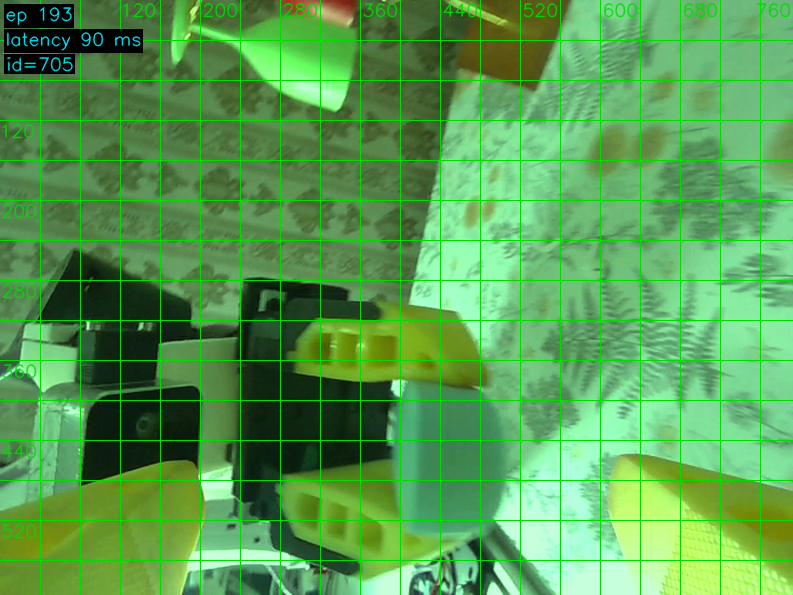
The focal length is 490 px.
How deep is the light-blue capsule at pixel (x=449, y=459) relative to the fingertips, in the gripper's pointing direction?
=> approx. 2.3 cm
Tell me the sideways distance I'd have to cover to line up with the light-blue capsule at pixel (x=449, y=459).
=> right by 1.1 cm
